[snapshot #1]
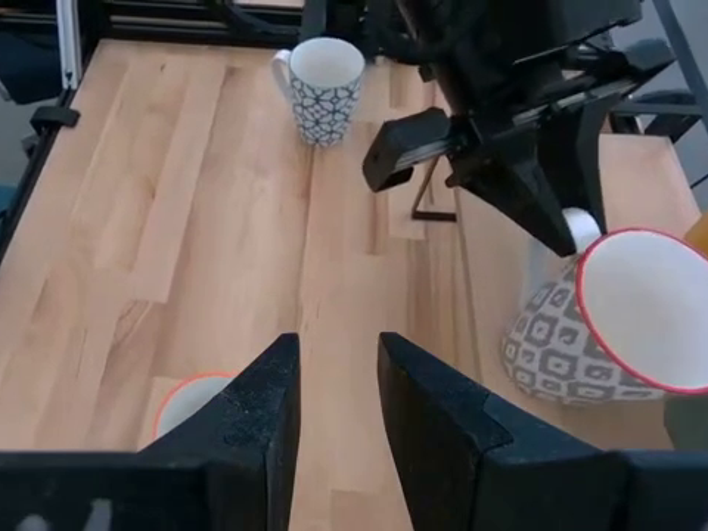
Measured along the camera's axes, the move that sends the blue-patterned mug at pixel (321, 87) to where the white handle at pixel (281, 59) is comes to 4.4 cm left, 4.7 cm up and 3.8 cm forward.
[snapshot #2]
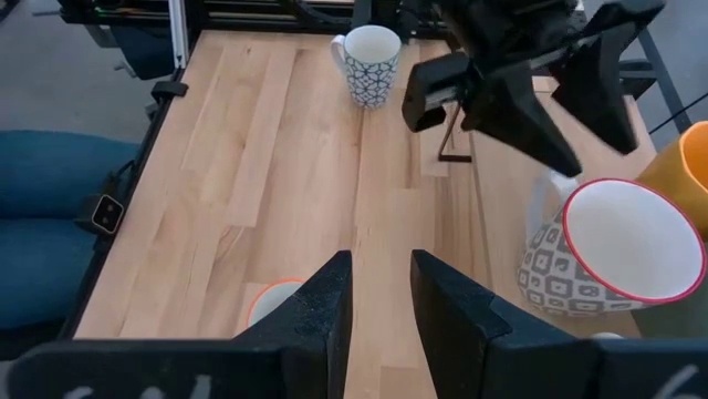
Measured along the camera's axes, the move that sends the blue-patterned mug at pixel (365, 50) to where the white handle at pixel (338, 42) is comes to 4.3 cm left, 0.8 cm up and 0.9 cm back.
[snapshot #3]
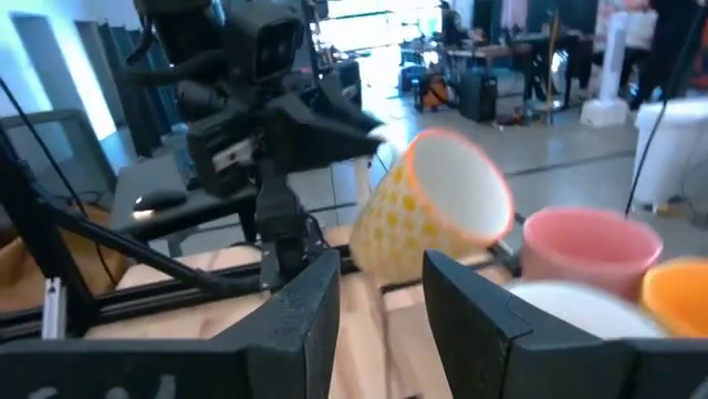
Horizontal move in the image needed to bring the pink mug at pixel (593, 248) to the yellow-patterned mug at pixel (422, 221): left.
